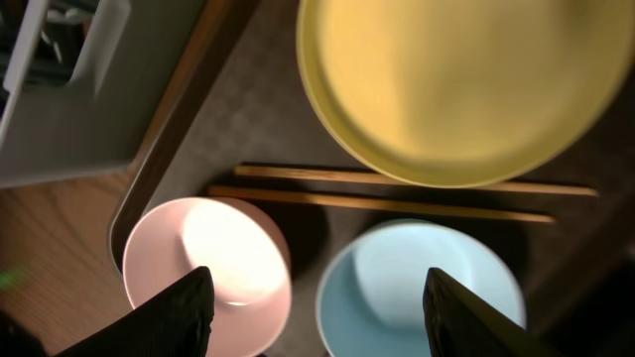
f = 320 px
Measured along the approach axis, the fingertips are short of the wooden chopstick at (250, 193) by 14.5cm.
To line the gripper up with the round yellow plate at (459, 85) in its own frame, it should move 9.4cm right and 3.9cm up.
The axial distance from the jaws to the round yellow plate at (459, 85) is 14.3cm.
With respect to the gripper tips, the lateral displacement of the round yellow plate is 9.4cm right.
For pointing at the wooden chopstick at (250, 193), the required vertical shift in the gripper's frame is down.
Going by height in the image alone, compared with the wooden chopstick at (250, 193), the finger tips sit lower.
